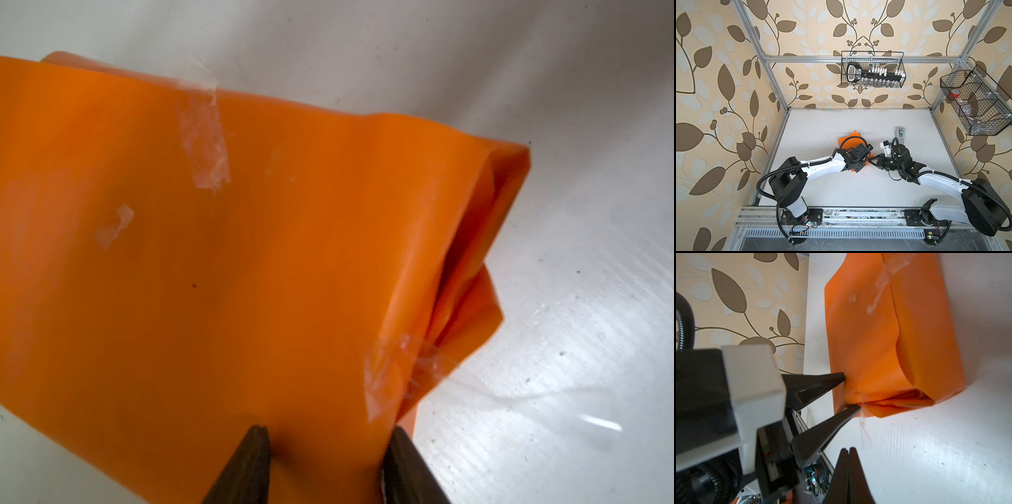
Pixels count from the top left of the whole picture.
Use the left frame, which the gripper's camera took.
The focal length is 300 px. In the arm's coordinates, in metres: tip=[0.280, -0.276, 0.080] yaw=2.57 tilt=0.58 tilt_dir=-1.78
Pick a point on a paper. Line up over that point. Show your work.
Paper: at (176, 259)
Where the gripper would land: (354, 381)
Error right in the image ≈ -0.058 m
Error up in the image ≈ 0.057 m
Image right, in the arm's axes = (cos(yaw), sin(yaw)) = (cos(2.57), sin(2.57)) = (-0.841, 0.541)
Image up, in the arm's axes = (-sin(yaw), cos(yaw)) = (-0.541, -0.841)
Move = error right × image right + error up × image up = -0.058 × (-0.841, 0.541) + 0.057 × (-0.541, -0.841) = (0.018, -0.079) m
Target = tip + move = (0.280, -0.276) + (0.018, -0.079) = (0.298, -0.355) m
Distance to move = √(0.018² + (-0.079)²) = 0.081 m
Lined up before moving (within 0.02 m)? 0.081 ≥ 0.02, so no
